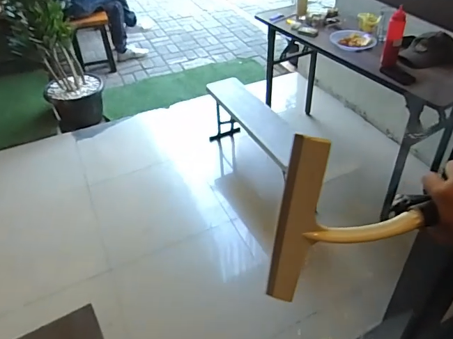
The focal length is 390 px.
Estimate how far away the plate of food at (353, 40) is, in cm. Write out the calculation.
Opposite edges: (329, 39), (376, 41)
Actual size: about 22.6 cm
Size in pixels = sqrt((376 - 329)^2 + (41 - 39)^2) = 47 px
Distance from the camera = focal length * actual size / size in pixels = 390 * 22.6 / 47 = 187.5 cm
